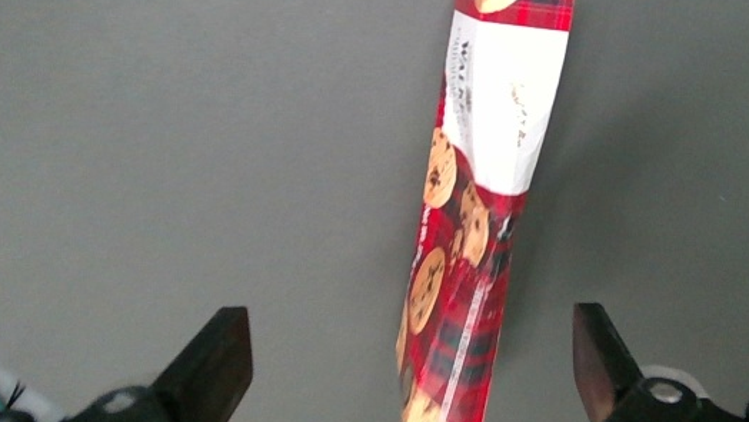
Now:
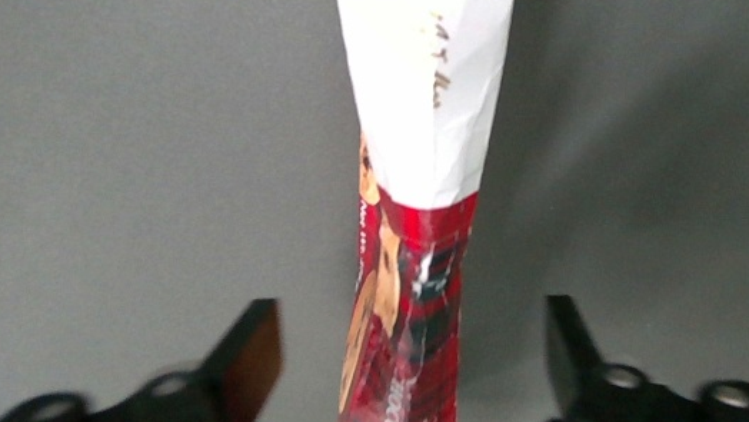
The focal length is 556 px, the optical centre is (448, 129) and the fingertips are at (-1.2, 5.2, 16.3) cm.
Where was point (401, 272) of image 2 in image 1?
[490, 227]
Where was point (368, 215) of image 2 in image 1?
[431, 215]
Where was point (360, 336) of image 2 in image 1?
[437, 280]
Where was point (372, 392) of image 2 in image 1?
[460, 300]
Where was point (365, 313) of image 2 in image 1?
[439, 267]
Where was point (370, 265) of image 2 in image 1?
[434, 243]
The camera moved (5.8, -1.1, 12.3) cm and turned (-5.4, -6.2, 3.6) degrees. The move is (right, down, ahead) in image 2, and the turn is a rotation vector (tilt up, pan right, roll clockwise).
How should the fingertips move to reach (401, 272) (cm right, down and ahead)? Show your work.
Match in image 1: (490, 227)
Lens distortion: small
Corrected for the turn = (490, 227) rotated by (5.4, 6.2, -3.6) degrees = (555, 170)
Parallax in x = 555 - 401 = 154 px
Pixels from centre = 555 - 448 = 107 px
Depth = (focal length * move right - pixels from centre * move ahead) / parallax = (556 * 5.8 - 107 * 12.3) / 154 = (3224.8 - 1316.1) / 154 = 1908.7 / 154 = 12.4 cm
Right of the camera = (x - centre x) * depth / focal length = (401 - 448) * 12.4 / 556 = -1.0 cm
Down from the camera = (y - centre y) * depth / focal length = (272 - 129) * 12.4 / 556 = 3.2 cm
Offset = (right, down, depth) - fingertips = (-1.0, 3.2, 12.4) - (-1.2, 5.2, 16.3) = (0.2, -2.0, -3.9) cm
Would closing now pinch that exact spot? no
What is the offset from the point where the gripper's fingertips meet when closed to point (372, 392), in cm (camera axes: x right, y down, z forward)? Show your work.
Match in image 1: (460, 300)
Lens distortion: small
Corrected for the turn = (460, 300) rotated by (5.4, 6.2, -3.6) degrees = (529, 242)
Parallax in x = 529 - 372 = 157 px
Pixels from centre = 529 - 448 = 81 px
Depth = (focal length * move right - pixels from centre * move ahead) / parallax = (556 * 5.8 - 81 * 12.3) / 157 = (3224.8 - 996.3) / 157 = 2228.5 / 157 = 14.2 cm
Right of the camera = (x - centre x) * depth / focal length = (372 - 448) * 14.2 / 556 = -1.9 cm
Down from the camera = (y - centre y) * depth / focal length = (392 - 129) * 14.2 / 556 = 6.7 cm
Offset = (right, down, depth) - fingertips = (-1.9, 6.7, 14.2) - (-1.2, 5.2, 16.3) = (-0.7, 1.5, -2.1) cm
Would closing now pinch that exact spot? maybe
